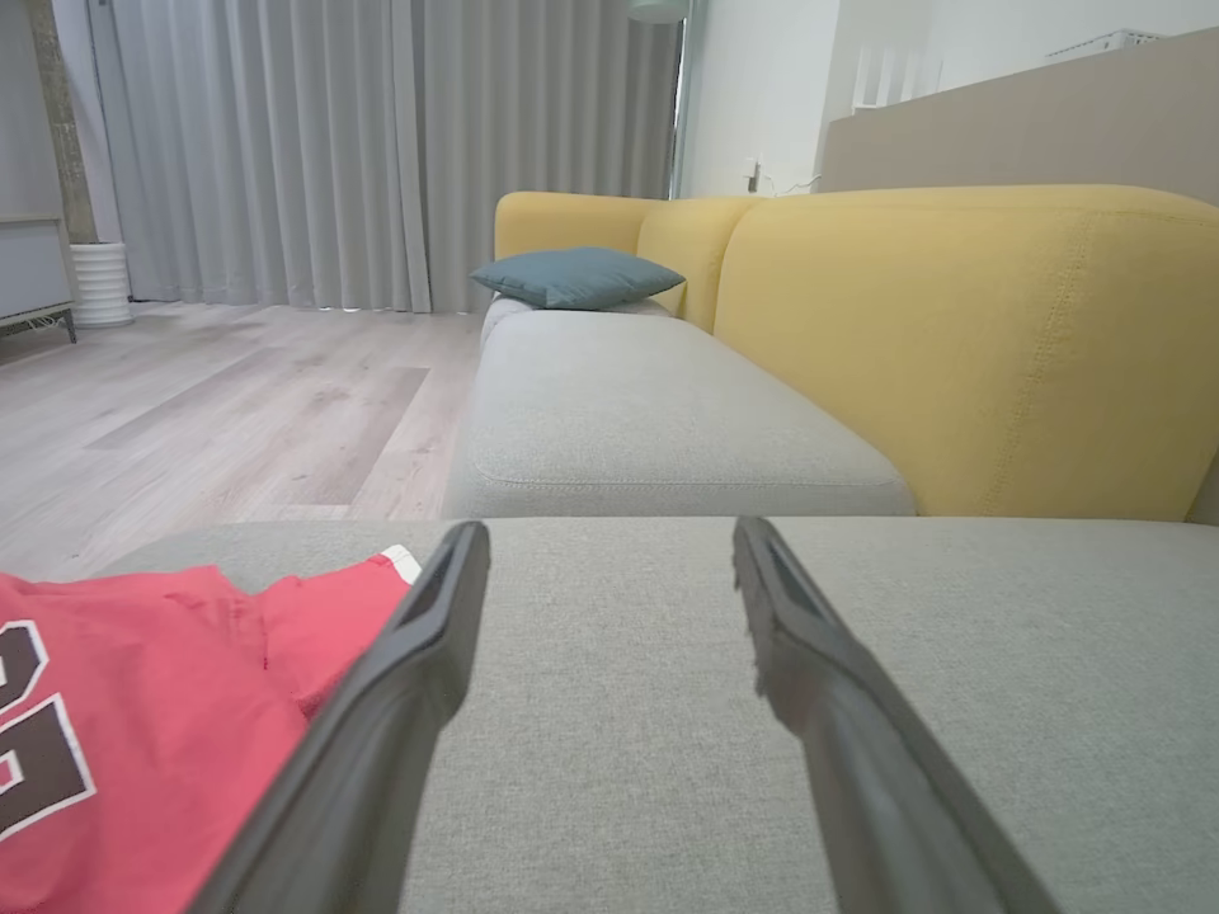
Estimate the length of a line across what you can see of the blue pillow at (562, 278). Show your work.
True size ≈ 63.7 cm
Opposite edges: (472, 278), (683, 278)
Apparent size = 683 − 472 = 211 px
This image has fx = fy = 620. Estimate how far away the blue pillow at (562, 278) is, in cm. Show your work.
Depth = focal length × true size / apparent size = 620 × 63.7 / 211 = 187.2 cm
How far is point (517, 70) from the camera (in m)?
3.23
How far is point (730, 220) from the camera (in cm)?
165.2
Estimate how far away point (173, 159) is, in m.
3.18
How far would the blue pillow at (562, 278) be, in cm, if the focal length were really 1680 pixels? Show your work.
Depth = focal length × true size / apparent size = 1680 × 63.7 / 211 = 507.2 cm
